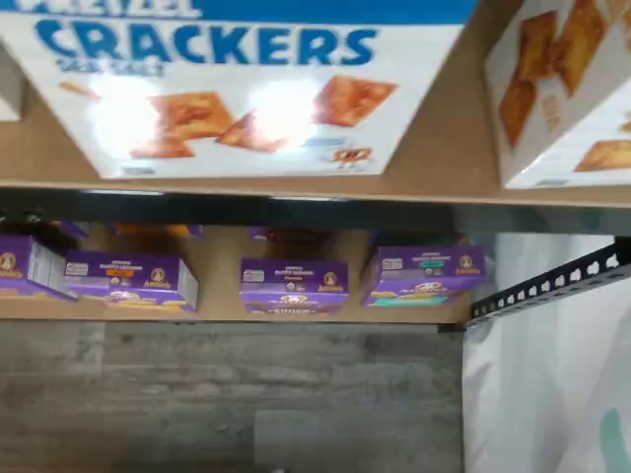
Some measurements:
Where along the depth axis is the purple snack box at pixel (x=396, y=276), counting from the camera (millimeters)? Around 767 mm
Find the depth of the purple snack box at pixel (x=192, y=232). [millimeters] Around 923 mm
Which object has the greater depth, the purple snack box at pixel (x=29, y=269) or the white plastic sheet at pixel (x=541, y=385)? The white plastic sheet
